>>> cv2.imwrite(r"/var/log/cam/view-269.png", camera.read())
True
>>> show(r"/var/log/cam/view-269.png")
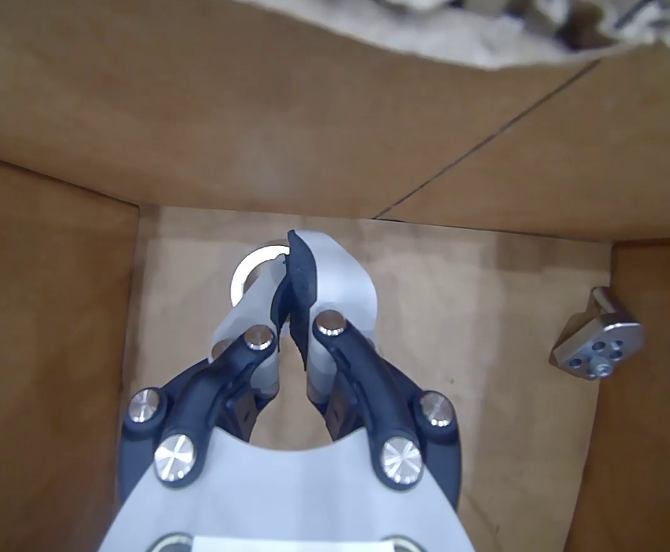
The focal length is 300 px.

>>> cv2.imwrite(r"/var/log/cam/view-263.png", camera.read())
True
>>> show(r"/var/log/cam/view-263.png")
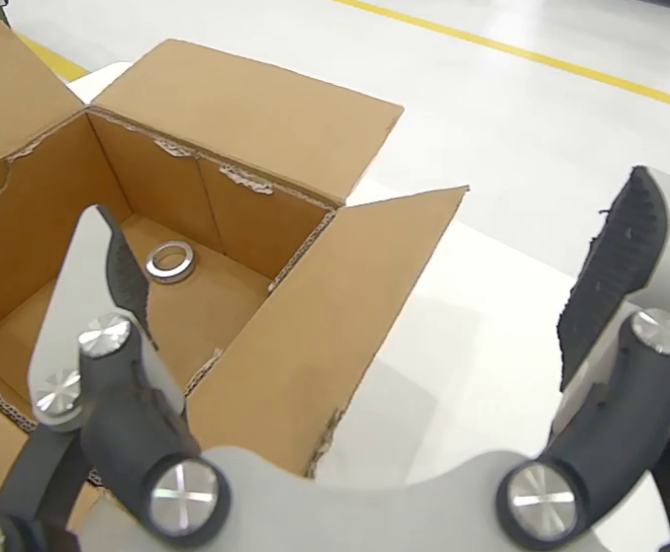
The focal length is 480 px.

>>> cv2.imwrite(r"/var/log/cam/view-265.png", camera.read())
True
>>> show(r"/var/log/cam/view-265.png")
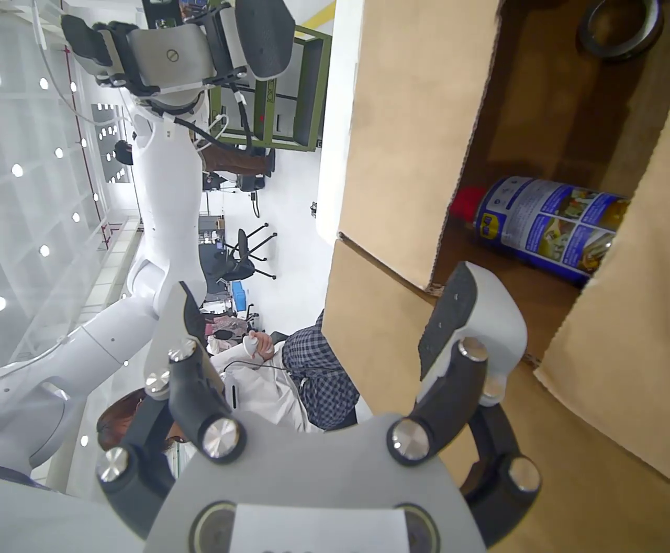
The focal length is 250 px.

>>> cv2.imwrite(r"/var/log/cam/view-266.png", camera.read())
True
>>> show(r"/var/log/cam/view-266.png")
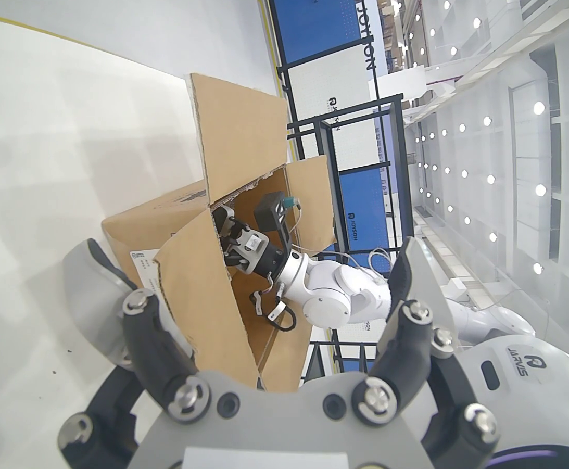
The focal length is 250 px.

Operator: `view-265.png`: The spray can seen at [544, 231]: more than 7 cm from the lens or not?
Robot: Yes.
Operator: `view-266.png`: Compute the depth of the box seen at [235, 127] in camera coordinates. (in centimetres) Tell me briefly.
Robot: 27.4 cm.
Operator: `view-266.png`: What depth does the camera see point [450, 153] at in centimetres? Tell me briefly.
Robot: Maybe 551.7 cm.
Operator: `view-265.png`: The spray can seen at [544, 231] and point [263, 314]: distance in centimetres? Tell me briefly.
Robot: 386.5 cm
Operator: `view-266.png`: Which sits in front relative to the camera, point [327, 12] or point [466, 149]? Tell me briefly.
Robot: Going with point [327, 12].
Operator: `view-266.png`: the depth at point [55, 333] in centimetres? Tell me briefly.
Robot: Roughly 24.8 cm.
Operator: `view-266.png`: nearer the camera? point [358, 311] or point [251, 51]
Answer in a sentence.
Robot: Point [358, 311] is in front.
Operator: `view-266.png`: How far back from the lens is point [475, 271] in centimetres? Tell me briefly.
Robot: Estimated at 528.0 cm.
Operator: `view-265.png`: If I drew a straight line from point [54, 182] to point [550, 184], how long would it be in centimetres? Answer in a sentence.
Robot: I'd say 655.0 cm.
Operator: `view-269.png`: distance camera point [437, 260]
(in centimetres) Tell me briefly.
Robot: Around 17.7 cm.
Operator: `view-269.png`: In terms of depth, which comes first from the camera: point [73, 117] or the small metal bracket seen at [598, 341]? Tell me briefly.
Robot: Point [73, 117], by the look of it.
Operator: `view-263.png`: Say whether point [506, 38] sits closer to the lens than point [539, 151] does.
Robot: No.
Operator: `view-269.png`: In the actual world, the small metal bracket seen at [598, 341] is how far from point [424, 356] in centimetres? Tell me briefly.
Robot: Best guess: 9.0 cm.
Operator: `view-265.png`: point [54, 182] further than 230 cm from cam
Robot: Yes.
